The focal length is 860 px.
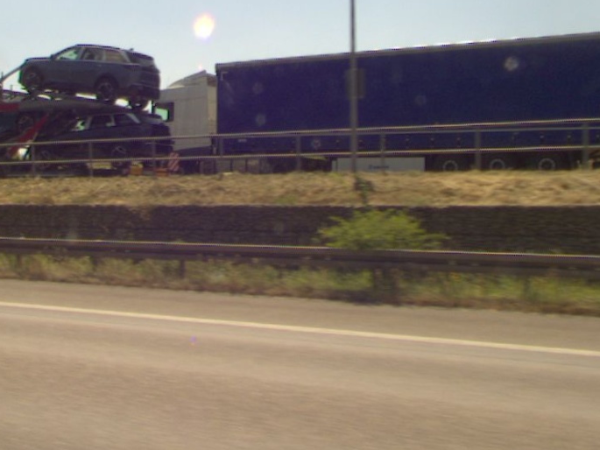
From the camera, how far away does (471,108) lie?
25.3m

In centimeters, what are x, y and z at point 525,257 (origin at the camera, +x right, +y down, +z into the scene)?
(315, 43, 1279)

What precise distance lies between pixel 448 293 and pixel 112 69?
1504 centimetres

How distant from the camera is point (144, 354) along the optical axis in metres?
8.62

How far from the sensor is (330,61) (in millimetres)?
27012

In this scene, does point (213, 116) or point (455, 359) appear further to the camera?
point (213, 116)

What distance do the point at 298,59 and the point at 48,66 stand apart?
7871 millimetres

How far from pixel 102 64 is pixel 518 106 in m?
12.0

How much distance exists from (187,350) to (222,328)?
1711 mm

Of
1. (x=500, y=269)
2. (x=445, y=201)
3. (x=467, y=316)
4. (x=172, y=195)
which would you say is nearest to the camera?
(x=467, y=316)

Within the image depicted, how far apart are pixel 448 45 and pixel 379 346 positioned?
57.4 feet

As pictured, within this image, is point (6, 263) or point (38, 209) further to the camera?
point (38, 209)

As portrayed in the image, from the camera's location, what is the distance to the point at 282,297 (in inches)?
545

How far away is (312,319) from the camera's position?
37.4 feet

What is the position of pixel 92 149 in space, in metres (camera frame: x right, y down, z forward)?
(-5.48, -1.91, 22.08)

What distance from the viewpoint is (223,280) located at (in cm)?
1477

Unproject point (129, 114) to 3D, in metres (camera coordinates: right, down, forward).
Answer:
(-5.06, -3.14, 24.85)

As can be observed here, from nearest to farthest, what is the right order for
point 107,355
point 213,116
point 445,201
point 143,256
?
point 107,355
point 143,256
point 445,201
point 213,116

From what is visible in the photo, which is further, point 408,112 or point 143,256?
point 408,112

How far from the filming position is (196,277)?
15233mm

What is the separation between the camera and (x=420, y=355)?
8.97 m

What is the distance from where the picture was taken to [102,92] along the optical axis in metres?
25.0

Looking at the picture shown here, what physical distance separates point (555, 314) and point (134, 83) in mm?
15922
